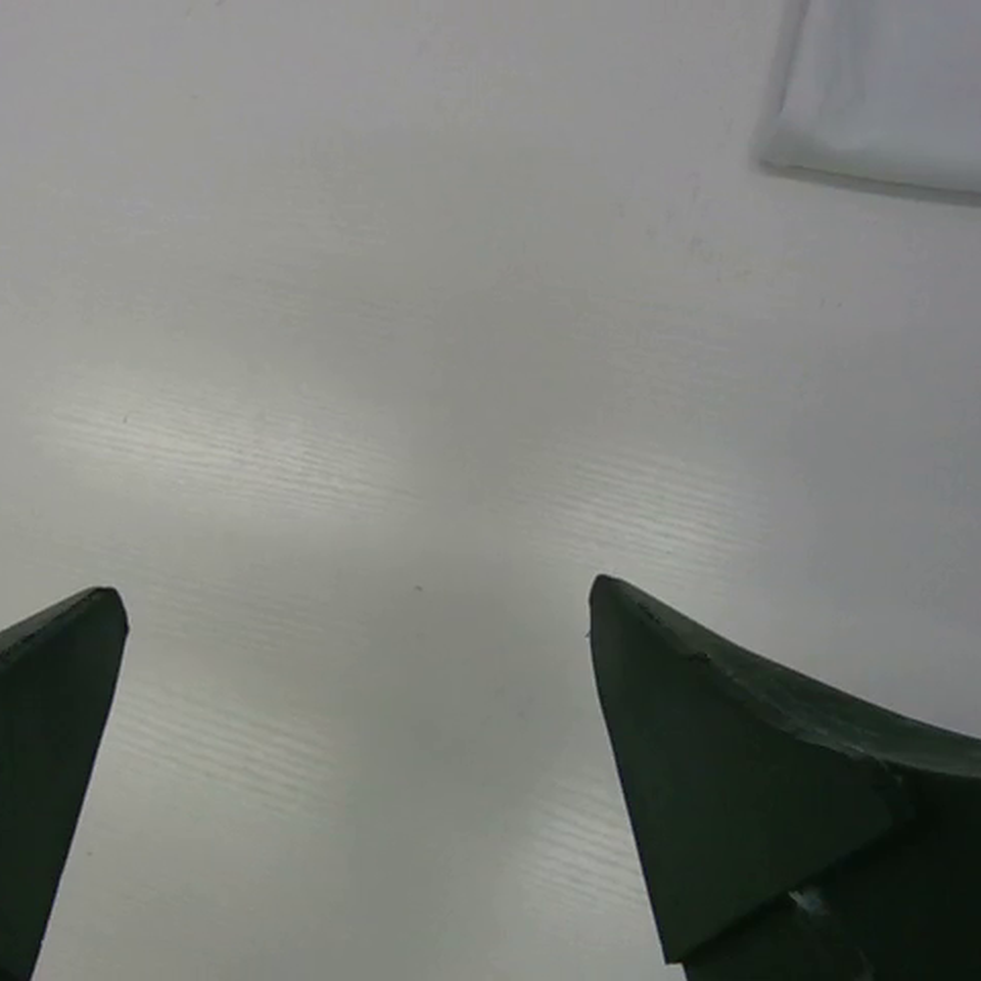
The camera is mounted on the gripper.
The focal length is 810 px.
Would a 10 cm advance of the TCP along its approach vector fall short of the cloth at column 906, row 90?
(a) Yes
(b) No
a

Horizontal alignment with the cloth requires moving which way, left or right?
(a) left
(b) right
b

